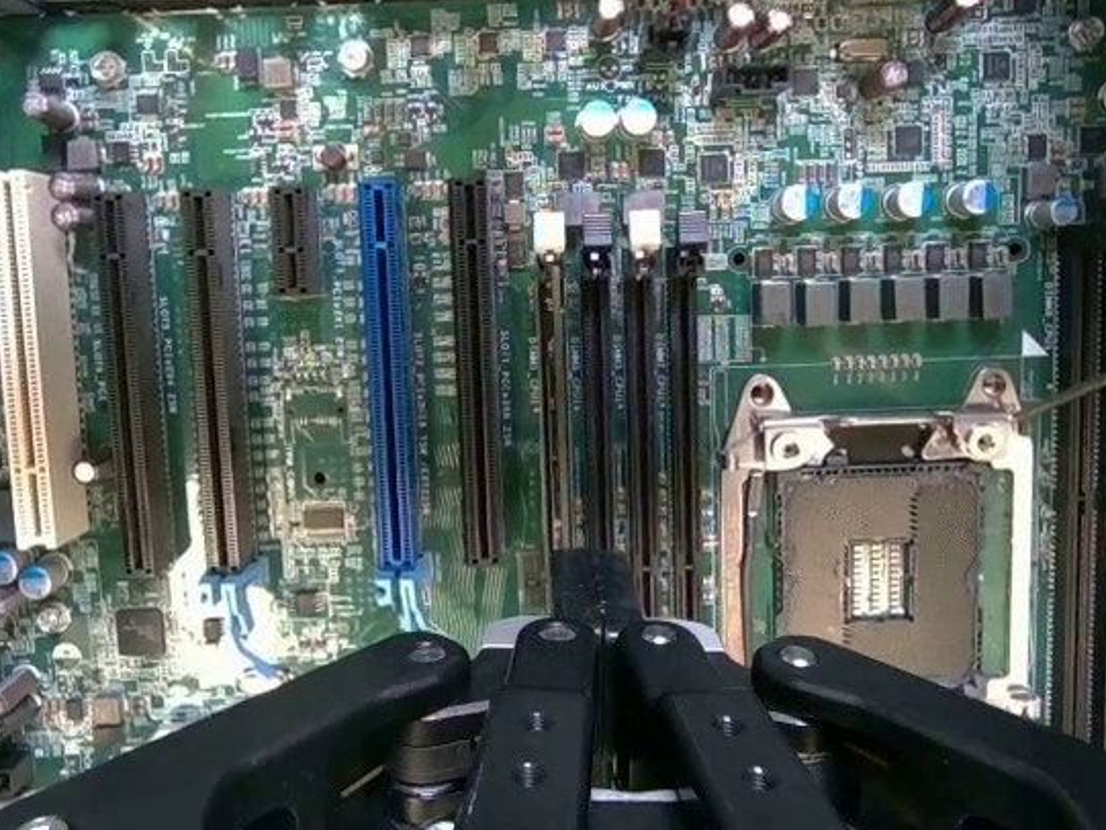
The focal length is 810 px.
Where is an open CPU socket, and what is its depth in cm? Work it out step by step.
Location: (888, 557)
Edges: (722, 546), (1033, 541)
Size in pixels = sqrt((1033 - 722)**2 + (546 - 541)**2) = 311 px
Actual size ~ 7.8 cm
Distance = focal length * actual size / size in pixels = 810 * 7.8 / 311 = 20.3 cm
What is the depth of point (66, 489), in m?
0.19
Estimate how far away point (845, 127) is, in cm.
19.0
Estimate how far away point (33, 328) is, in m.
0.18
